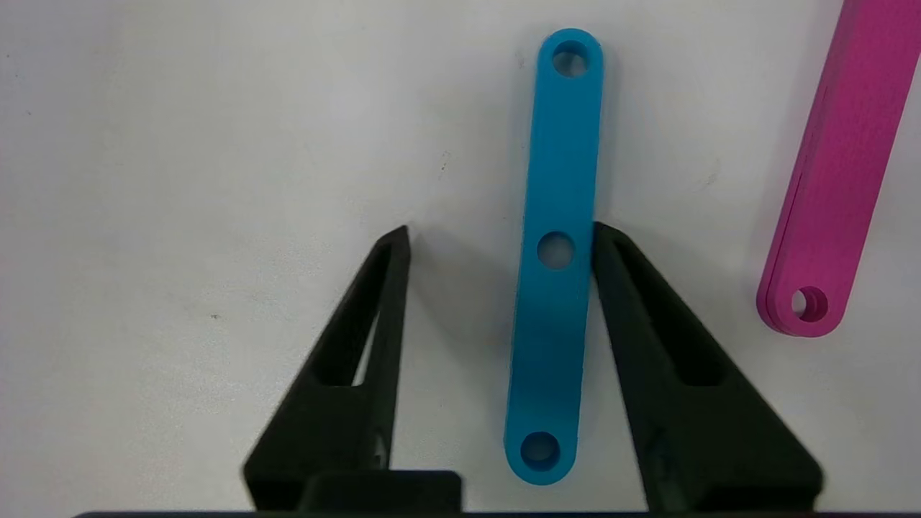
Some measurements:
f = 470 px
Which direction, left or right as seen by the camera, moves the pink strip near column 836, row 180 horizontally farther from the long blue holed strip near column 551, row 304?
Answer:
Right
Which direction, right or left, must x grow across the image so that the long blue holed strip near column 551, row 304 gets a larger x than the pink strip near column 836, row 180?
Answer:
Left
